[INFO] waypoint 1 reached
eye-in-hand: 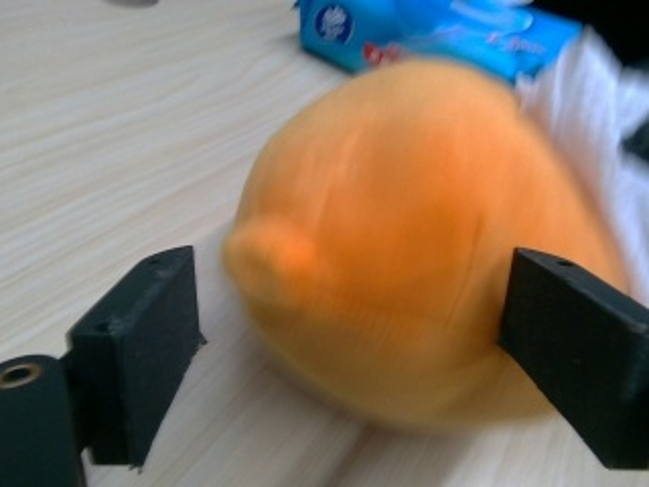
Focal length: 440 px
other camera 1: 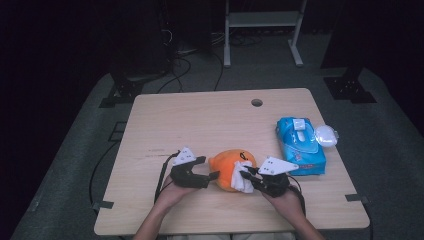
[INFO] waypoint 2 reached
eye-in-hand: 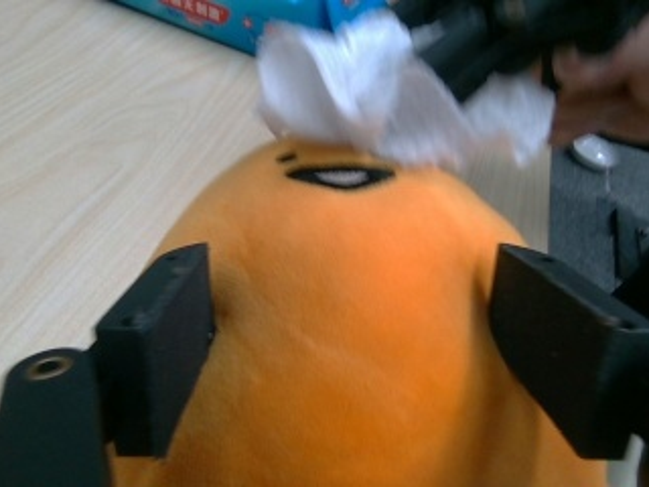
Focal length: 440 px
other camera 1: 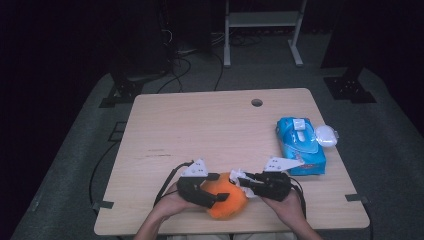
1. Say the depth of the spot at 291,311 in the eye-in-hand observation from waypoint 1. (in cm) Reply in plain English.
Depth: 9.8 cm.
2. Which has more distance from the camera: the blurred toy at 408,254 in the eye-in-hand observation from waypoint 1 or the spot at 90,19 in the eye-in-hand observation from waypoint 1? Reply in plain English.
The more distant is the spot at 90,19 in the eye-in-hand observation from waypoint 1.
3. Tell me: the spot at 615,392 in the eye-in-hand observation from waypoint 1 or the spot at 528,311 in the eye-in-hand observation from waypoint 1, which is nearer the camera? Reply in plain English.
It looks like the spot at 615,392 in the eye-in-hand observation from waypoint 1 is nearer.
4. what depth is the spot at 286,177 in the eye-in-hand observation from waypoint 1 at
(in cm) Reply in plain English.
10.8 cm from the camera.
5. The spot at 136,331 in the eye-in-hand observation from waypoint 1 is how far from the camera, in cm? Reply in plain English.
Close to 6.1 cm.
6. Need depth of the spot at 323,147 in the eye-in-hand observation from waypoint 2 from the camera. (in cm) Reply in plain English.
Close to 11.1 cm.
